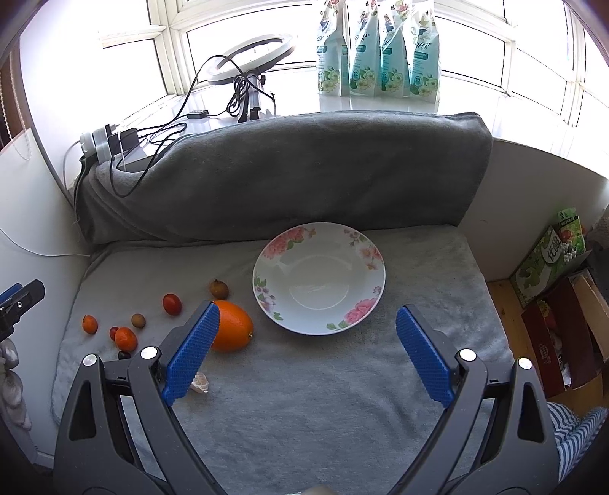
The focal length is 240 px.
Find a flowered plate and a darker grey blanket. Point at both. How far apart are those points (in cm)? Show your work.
Flowered plate: at (318, 279), depth ≈ 33.5 cm
Darker grey blanket: at (364, 171), depth ≈ 30.7 cm
Offset in the image plane ≈ 16.4 cm
Depth offset = 33.5 - 30.7 = 2.8 cm
Distance = √(offset in the image plane² + depth offset²) = √(16.4² + 2.8²) = 16.6 cm
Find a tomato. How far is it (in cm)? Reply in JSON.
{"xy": [172, 305], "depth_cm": 30.4}
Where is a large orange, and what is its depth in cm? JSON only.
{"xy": [235, 330], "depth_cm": 24.9}
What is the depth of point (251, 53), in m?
0.49
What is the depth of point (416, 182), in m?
0.31
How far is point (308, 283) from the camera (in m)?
0.33
